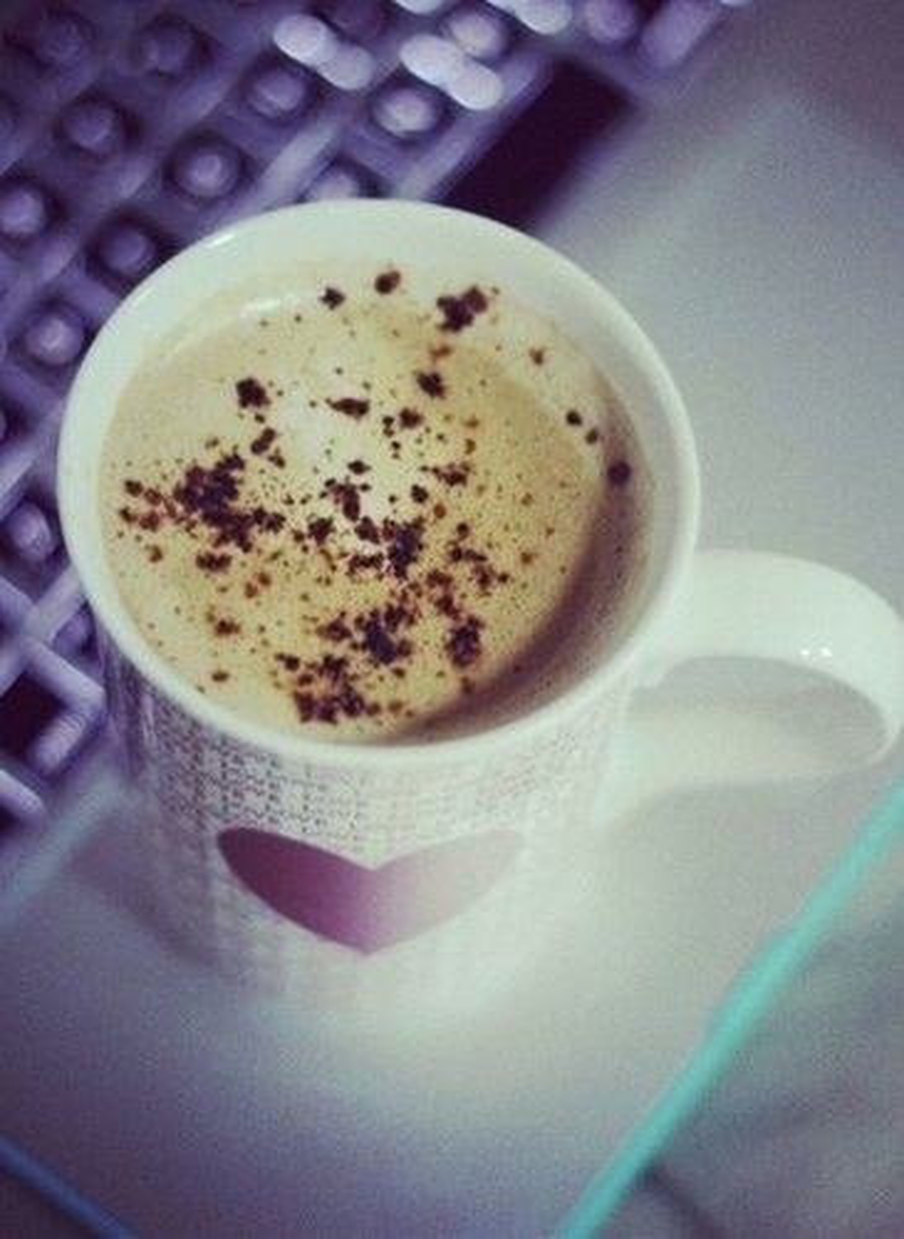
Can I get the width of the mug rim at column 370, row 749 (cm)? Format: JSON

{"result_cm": 7.9}

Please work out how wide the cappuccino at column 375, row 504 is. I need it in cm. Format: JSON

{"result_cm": 7.4}

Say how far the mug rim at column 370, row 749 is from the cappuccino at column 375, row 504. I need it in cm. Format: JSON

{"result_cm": 5.4}

